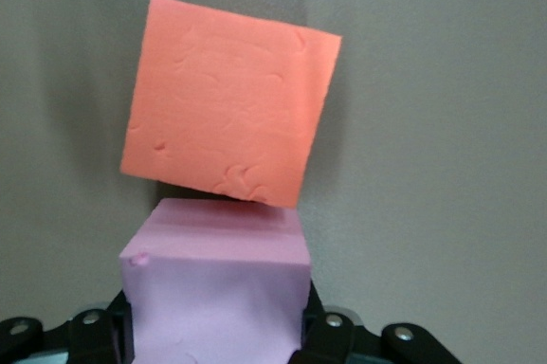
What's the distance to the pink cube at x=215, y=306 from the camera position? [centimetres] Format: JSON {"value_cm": 12.1}
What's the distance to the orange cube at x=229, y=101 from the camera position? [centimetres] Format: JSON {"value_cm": 11.9}
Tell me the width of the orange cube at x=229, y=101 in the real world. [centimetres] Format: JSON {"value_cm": 6.1}
